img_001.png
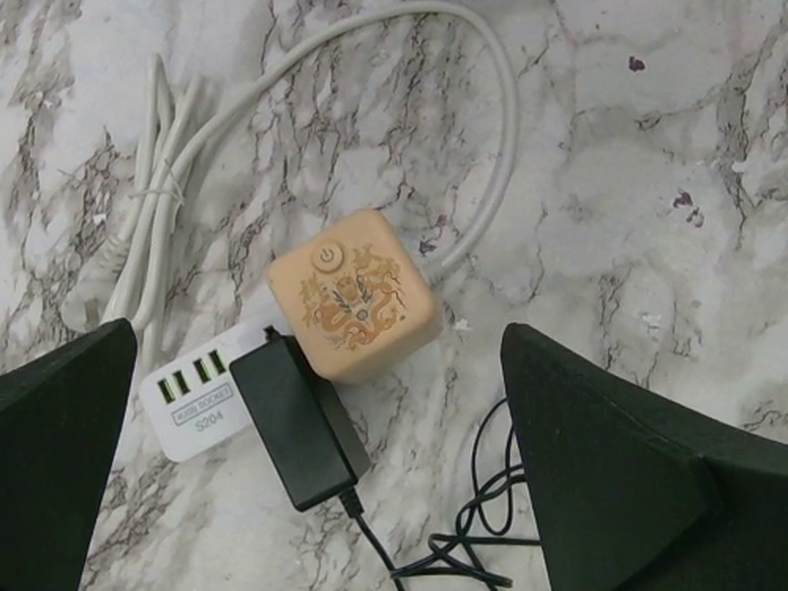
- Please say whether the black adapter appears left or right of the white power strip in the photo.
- right
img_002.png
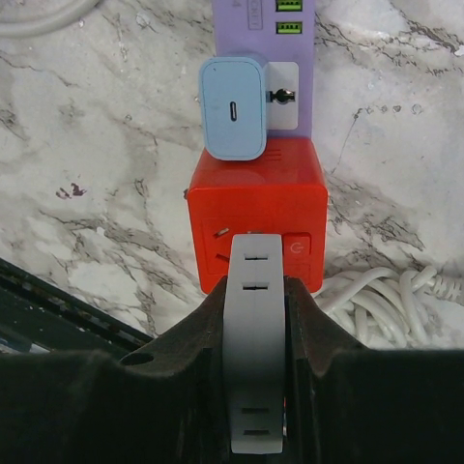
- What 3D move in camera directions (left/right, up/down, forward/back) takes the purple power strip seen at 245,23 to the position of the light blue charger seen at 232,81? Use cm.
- 0.3 cm to the left, 3.9 cm down, 2.6 cm back
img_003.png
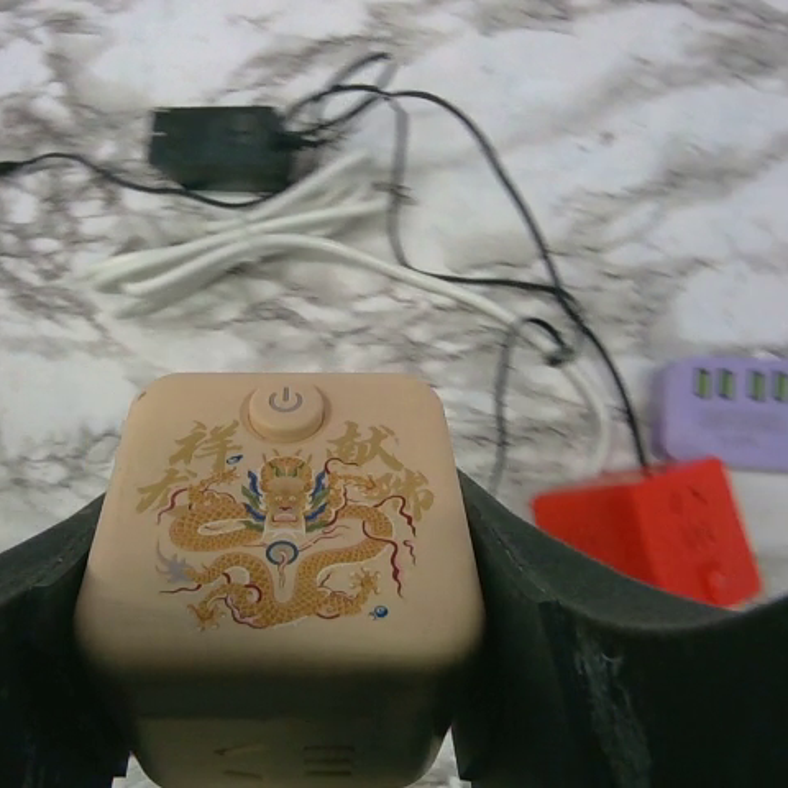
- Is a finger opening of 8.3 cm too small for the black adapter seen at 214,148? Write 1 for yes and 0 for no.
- 0
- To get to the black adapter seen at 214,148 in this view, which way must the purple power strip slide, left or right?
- left
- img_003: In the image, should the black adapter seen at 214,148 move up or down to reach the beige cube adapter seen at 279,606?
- down
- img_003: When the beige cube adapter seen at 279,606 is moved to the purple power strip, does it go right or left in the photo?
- right
